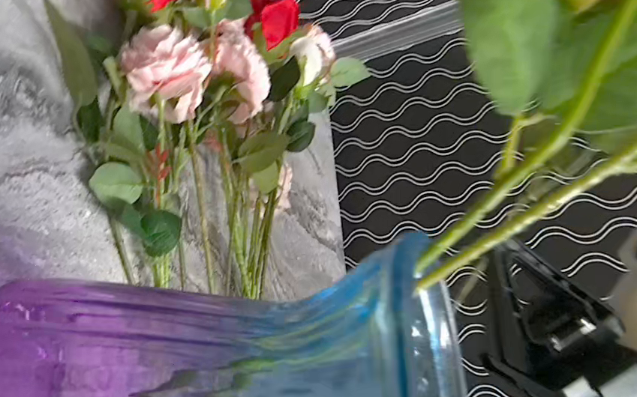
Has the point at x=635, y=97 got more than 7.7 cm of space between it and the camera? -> Yes
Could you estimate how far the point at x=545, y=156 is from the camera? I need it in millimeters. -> About 169 mm
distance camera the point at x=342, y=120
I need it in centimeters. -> About 100 cm
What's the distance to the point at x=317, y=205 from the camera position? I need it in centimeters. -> About 80 cm
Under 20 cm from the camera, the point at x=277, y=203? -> No
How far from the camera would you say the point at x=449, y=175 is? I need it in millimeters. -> About 909 mm
